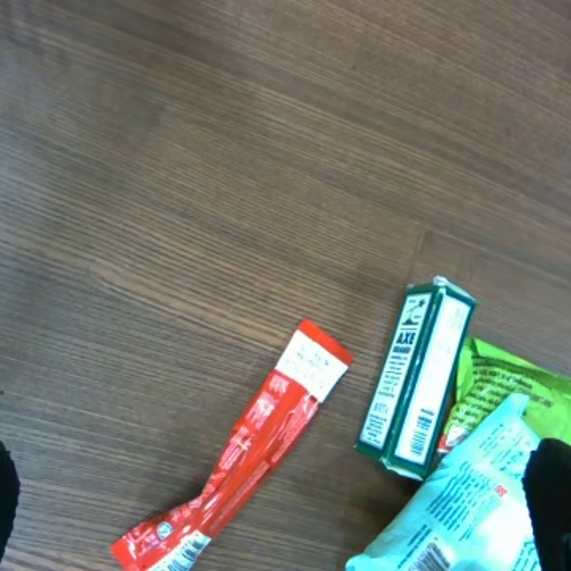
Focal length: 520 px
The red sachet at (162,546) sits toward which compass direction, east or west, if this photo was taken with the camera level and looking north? West
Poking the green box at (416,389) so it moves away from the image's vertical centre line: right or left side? Left
